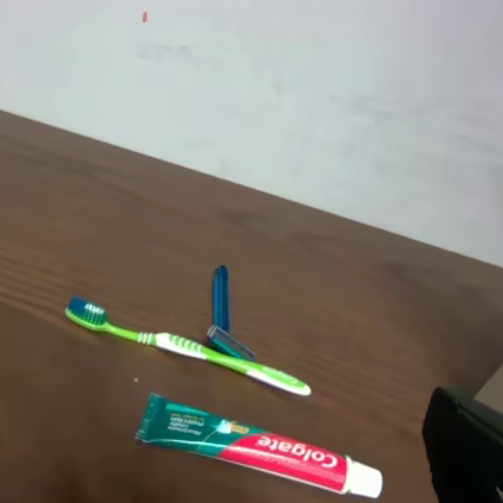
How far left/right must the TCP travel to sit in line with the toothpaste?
1.2 centimeters to the left
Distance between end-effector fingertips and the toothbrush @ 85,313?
24.7 centimeters
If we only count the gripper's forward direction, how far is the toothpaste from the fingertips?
12.5 centimeters
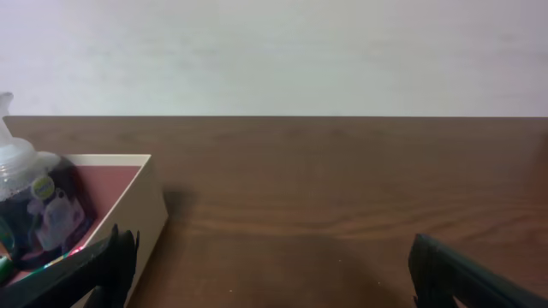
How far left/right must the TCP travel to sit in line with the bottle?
22.5 centimeters to the left
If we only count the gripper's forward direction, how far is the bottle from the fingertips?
15.2 centimeters
